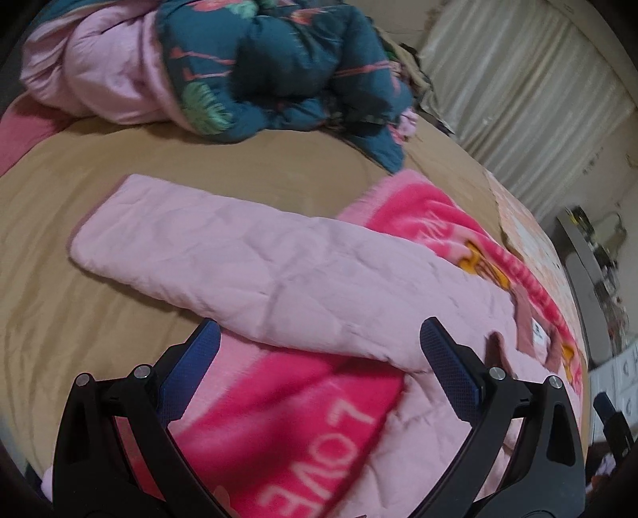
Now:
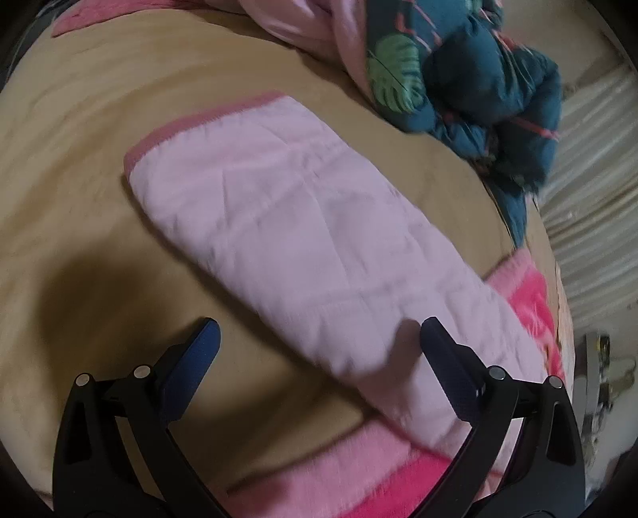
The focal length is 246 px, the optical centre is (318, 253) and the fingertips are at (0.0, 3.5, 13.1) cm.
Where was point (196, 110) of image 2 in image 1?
[90, 209]
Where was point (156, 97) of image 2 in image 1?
[69, 210]
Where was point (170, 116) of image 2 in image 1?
[78, 218]
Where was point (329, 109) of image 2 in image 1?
[168, 162]
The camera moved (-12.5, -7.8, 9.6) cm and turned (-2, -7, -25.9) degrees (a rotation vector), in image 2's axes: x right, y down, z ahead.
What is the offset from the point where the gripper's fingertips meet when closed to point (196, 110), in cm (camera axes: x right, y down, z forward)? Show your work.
Same point in image 1: (90, 209)
Lens distortion: too large to triangulate
Depth by eye ≈ 15.4 cm
Right of the camera ≈ -9.7 cm
Down from the camera ≈ -11.4 cm
Offset = (right, down, depth) - fingertips = (-9.7, -11.4, 15.4) - (0.0, 3.5, 13.1) = (-9.7, -14.9, 2.3) cm
Would the fingertips close on that exact spot? no
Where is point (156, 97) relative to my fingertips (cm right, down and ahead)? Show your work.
Same point in image 1: (69, 210)
Lens distortion: too large to triangulate
Depth by eye ≈ 13.8 cm
Right of the camera ≈ -13.3 cm
Down from the camera ≈ -12.9 cm
Offset = (right, down, depth) - fingertips = (-13.3, -12.9, 13.8) - (0.0, 3.5, 13.1) = (-13.3, -16.4, 0.7) cm
Would the fingertips close on that exact spot? no
